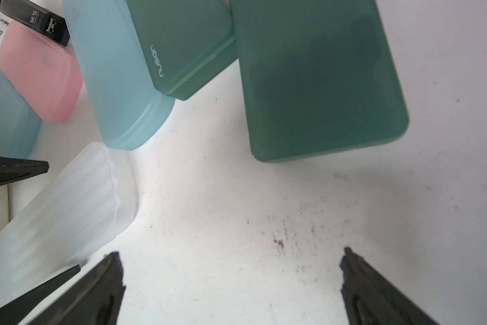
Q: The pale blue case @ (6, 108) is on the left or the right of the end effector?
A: left
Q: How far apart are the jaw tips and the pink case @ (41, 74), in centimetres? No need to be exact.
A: 30 centimetres
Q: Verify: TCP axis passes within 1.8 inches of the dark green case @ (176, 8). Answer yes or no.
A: no
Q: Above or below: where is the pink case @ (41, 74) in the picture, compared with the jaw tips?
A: above
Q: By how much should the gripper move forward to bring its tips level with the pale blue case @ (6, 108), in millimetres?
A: 219 millimetres
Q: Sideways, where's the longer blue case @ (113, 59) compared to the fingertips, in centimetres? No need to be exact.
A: 11 centimetres to the left
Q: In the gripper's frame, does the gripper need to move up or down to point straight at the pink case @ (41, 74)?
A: up
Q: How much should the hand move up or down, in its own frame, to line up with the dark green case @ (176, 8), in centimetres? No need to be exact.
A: 9 centimetres up
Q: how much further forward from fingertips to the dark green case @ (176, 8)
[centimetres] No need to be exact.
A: 12 centimetres
